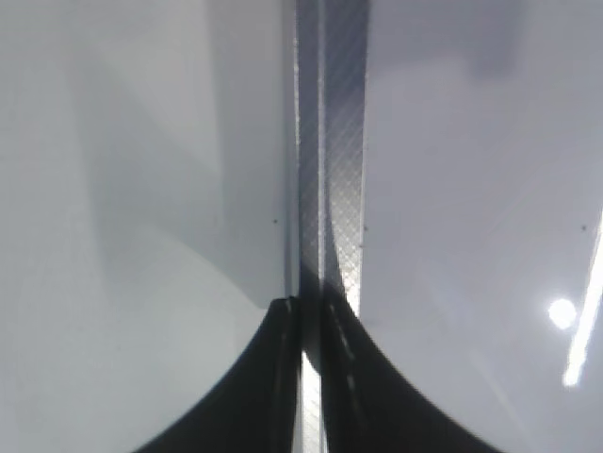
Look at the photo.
Give me the depth of the spot at 3,414. No need to be exact. Tell me briefly. -> Somewhere near 5 inches.
Give the depth of the spot at 78,148 relative to the camera. No need to be exact. Answer in a sentence. -> That's 4 inches.
Which one's nearer, the spot at 100,426 or the spot at 302,36? Tell me briefly. -> Should be the spot at 302,36.
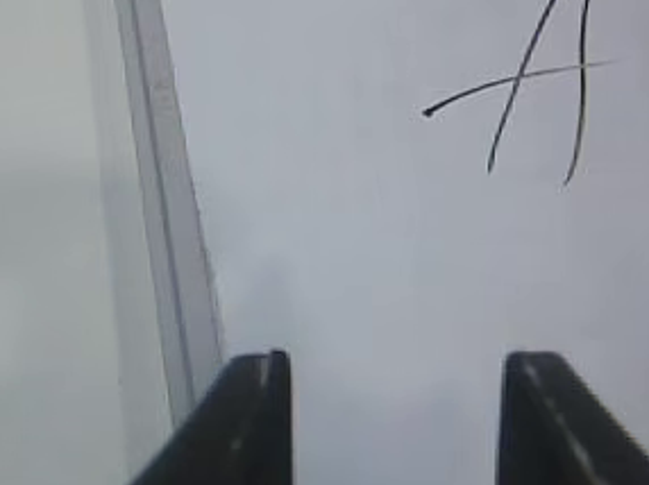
Give me the depth of the spot at 348,105. No need to be exact. Tell me briefly. -> Somewhere near 16 inches.
Give the depth of the spot at 327,375 relative to the camera. No need to be exact. Answer in a sentence. -> That's 13 inches.
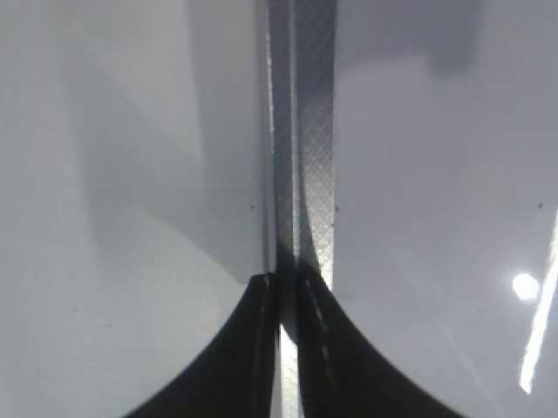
Give me the depth of the spot at 201,318. No need to be exact. Tell me briefly. -> Somewhere near 5 inches.
Give the depth of the spot at 323,220 relative to the camera. No need to be exact. Answer in a sentence. -> That's 4 inches.
